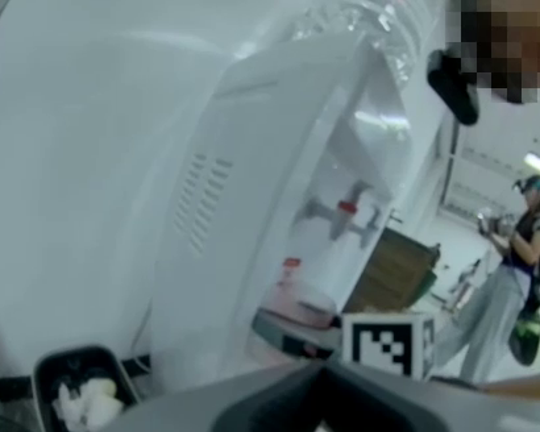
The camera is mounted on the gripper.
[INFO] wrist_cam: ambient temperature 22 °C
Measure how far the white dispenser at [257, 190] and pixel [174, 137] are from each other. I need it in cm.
30.2 cm
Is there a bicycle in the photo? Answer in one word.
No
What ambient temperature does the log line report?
The log line reports an ambient temperature of 22 °C.
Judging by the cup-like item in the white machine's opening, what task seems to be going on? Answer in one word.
Dispensing
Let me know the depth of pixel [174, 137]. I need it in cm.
39.8 cm
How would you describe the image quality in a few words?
Soft, blurry and slightly washed out
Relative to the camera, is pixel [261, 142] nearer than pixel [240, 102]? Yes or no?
Yes
